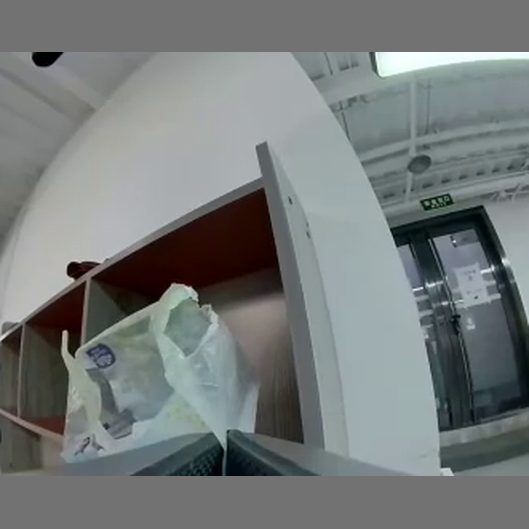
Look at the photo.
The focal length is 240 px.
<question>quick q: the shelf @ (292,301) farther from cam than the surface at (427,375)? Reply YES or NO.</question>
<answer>NO.</answer>
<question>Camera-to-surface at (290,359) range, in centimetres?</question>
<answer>Roughly 25.6 centimetres.</answer>
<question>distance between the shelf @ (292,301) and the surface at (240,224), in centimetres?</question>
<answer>Roughly 10.4 centimetres.</answer>
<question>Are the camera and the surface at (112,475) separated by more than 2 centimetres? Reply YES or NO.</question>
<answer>YES.</answer>
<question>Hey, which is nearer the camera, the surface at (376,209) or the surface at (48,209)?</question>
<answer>The surface at (376,209).</answer>
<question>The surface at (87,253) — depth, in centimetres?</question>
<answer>Roughly 54.4 centimetres.</answer>
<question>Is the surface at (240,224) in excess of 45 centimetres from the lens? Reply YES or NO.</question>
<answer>NO.</answer>
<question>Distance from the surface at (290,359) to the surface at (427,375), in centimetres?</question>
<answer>Roughly 14.3 centimetres.</answer>
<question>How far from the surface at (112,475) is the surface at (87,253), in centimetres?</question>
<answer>Roughly 66.0 centimetres.</answer>
